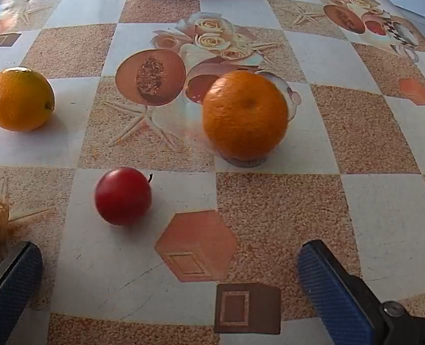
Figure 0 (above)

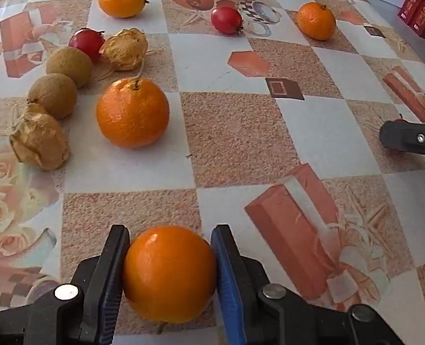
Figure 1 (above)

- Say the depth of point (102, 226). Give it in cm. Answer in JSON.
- {"answer_cm": 12.7}
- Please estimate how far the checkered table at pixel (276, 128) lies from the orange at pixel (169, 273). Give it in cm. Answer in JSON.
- {"answer_cm": 11.9}
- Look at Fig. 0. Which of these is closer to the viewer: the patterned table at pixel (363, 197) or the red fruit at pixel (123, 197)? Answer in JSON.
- {"answer": "red fruit"}
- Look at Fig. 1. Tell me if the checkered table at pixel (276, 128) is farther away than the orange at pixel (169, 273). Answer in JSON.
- {"answer": true}
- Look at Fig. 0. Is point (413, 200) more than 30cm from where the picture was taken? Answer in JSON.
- {"answer": false}
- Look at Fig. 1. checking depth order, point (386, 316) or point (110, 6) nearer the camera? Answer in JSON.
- {"answer": "point (386, 316)"}
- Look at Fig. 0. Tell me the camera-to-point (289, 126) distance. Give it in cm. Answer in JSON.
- {"answer_cm": 15.7}
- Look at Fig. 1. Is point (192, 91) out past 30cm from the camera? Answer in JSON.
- {"answer": false}
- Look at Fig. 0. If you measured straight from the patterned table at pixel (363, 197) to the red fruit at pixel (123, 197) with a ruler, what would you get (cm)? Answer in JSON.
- {"answer_cm": 11.2}
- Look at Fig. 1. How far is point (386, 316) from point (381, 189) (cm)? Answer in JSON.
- {"answer_cm": 8.0}
